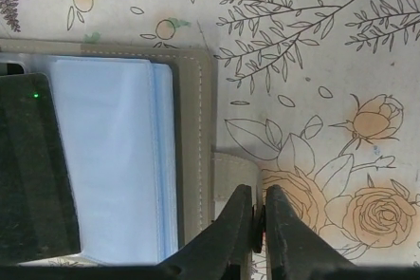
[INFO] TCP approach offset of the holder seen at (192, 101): 1.5 inches
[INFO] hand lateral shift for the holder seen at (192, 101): 1.1 inches to the left
